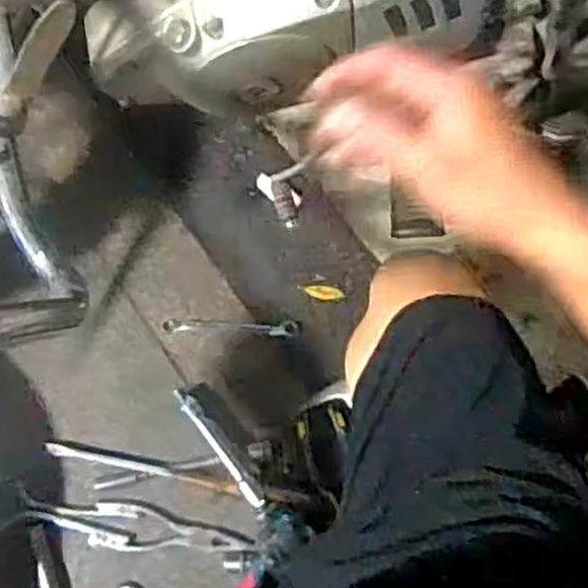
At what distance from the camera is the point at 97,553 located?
0.862m

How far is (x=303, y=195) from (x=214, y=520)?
15.23 inches

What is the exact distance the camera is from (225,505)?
2.822ft

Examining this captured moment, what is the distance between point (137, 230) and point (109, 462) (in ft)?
0.913

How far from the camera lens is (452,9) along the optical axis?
56.6 centimetres

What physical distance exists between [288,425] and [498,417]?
0.352 metres

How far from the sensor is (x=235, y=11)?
523 mm

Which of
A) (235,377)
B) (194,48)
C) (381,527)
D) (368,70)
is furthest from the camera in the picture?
(235,377)

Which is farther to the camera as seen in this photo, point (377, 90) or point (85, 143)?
point (85, 143)

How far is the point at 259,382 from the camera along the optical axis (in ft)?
3.099

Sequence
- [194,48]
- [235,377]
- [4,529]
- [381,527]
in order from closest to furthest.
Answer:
[194,48], [381,527], [4,529], [235,377]

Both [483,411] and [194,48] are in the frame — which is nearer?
[194,48]

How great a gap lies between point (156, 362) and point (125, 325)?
0.057 m

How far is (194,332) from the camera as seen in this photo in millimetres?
933

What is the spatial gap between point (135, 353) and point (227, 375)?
11.0 cm

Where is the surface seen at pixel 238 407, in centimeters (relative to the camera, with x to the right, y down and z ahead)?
(-6.5, 12.7, 92.7)

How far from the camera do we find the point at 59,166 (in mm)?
994

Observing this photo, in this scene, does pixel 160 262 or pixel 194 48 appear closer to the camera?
pixel 194 48

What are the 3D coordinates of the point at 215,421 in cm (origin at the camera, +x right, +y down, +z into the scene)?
(-9.0, 14.0, 90.7)

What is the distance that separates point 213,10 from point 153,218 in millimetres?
487

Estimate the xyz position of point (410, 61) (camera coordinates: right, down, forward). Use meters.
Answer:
(0.059, -0.118, 0.390)

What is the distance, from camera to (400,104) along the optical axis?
402 mm

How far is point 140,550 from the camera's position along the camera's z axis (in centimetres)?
86.6
